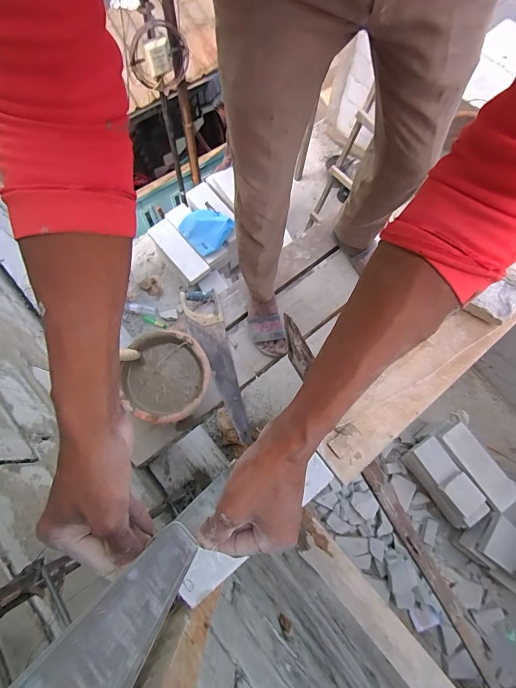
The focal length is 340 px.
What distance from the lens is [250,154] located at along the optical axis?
59.7cm

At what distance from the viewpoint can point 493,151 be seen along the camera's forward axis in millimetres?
204

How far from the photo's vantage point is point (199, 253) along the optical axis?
9.277 ft

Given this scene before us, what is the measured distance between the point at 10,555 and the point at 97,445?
0.933 feet

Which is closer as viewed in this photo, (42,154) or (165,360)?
(42,154)

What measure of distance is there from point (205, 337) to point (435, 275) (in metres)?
0.934

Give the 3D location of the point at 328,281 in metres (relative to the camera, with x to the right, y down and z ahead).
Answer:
(0.247, -0.218, 1.183)

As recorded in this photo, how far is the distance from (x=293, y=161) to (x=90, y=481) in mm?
649

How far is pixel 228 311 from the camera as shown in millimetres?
1176

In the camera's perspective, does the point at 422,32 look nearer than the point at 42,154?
No

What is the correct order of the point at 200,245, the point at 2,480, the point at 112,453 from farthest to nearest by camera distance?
the point at 200,245 → the point at 2,480 → the point at 112,453

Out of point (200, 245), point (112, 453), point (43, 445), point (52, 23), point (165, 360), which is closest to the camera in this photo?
point (52, 23)

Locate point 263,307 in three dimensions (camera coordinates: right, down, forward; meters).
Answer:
(0.018, -0.115, 1.082)

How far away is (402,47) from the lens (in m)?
0.486

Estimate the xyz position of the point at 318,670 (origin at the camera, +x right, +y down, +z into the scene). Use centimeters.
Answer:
(20.9, 113.0, 117.7)

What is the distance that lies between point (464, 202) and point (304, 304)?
95.0cm

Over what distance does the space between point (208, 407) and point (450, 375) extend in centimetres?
71.1

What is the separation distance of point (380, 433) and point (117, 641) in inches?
18.35

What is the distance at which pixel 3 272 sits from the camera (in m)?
1.337

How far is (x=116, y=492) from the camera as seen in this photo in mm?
277

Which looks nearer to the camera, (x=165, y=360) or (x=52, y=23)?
(x=52, y=23)

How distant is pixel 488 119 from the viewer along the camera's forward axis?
0.677ft

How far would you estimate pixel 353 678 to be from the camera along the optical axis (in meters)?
1.752
